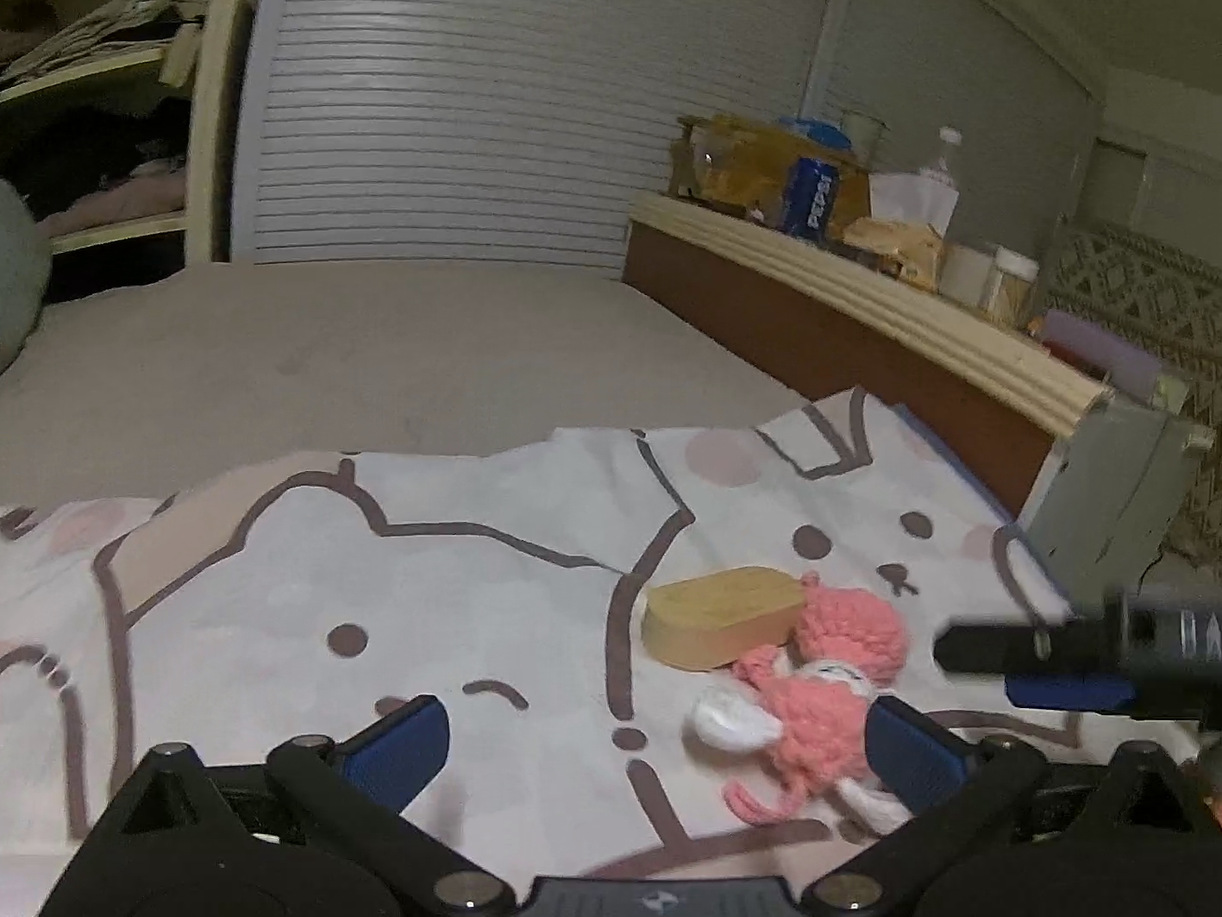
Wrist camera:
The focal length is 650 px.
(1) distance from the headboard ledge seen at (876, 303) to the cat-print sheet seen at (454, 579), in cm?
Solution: 41.7
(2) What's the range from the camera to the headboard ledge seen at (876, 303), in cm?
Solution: 50.5
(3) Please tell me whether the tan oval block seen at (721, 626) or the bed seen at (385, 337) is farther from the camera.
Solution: bed
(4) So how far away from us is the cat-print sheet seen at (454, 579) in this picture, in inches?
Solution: 12.4
